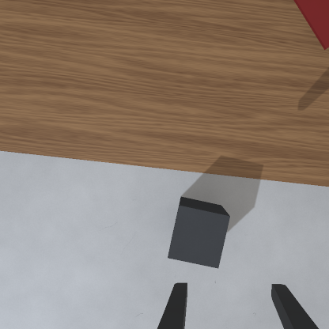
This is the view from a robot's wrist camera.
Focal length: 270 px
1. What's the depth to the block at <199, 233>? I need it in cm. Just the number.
16.3
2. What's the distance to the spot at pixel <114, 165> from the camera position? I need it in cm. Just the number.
21.1
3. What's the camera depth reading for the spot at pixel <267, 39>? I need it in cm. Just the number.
19.9
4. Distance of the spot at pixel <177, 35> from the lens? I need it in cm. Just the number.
20.5
